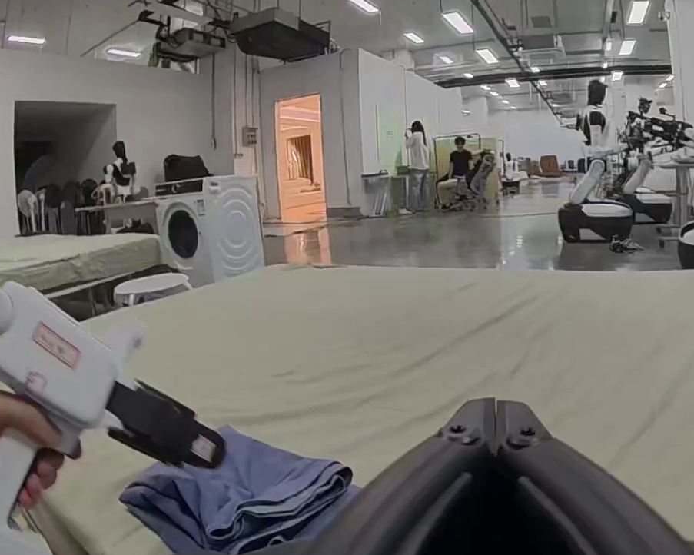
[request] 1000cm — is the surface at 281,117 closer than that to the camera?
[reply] Yep.
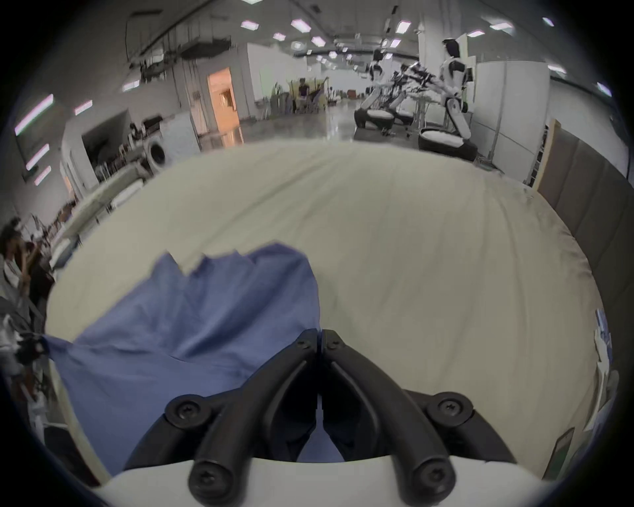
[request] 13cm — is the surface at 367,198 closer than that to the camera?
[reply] Nope.
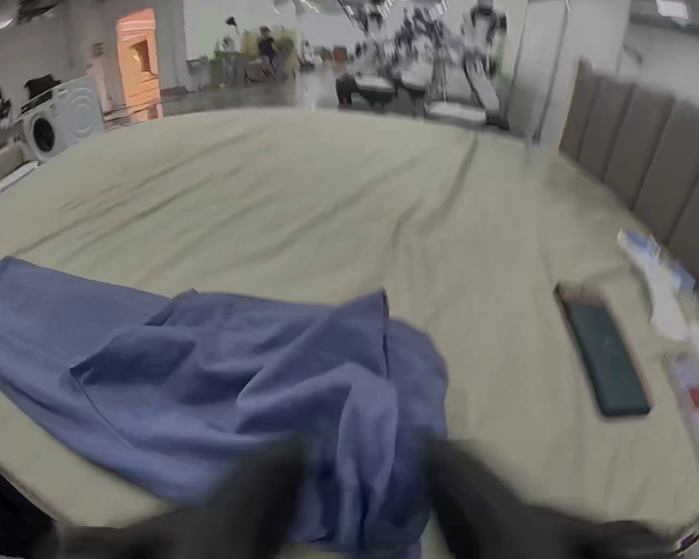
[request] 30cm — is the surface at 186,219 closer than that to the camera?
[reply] Nope.
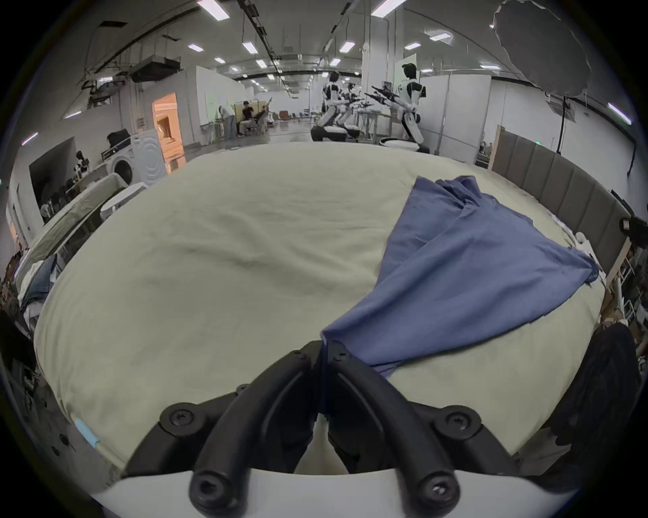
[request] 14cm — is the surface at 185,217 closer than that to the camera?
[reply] Nope.
